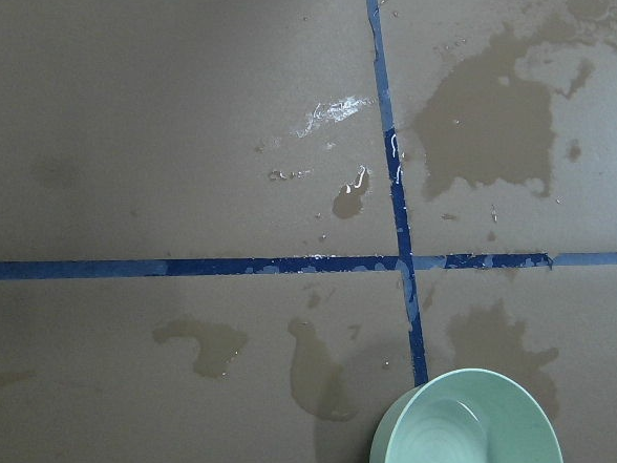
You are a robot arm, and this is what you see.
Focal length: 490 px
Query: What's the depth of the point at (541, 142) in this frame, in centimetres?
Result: It's roughly 40.3 centimetres from the lens.
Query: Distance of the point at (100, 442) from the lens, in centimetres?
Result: The camera is 25.8 centimetres from the point at (100, 442).
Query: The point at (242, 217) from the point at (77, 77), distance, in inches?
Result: 5.2 inches or so.
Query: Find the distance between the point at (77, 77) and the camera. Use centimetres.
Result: About 30.1 centimetres from the camera.
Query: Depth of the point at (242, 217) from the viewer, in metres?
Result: That's 0.311 metres.
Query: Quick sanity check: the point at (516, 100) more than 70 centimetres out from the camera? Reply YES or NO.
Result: NO
